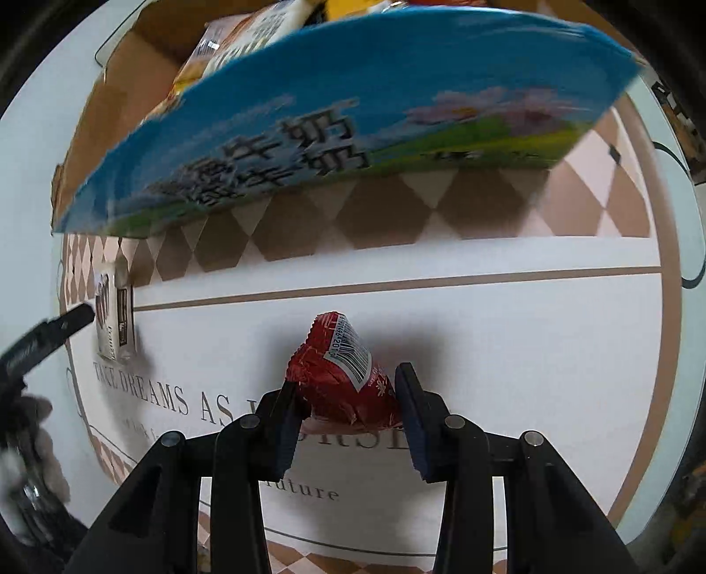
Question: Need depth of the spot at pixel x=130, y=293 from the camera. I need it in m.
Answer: 0.225m

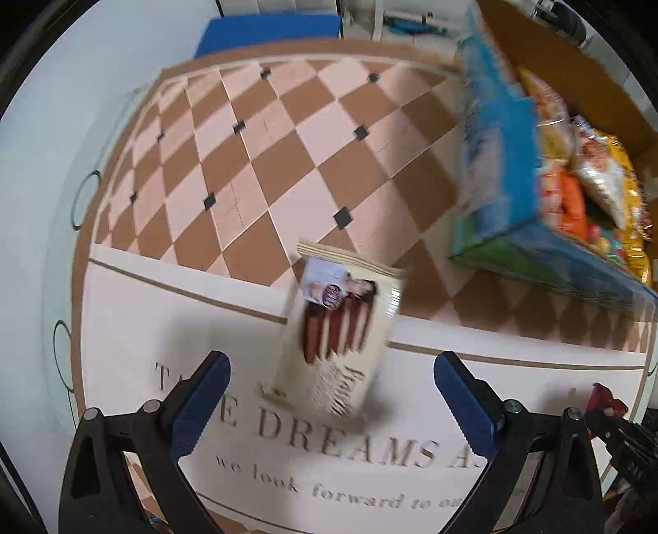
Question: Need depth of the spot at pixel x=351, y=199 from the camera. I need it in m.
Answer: 0.198m

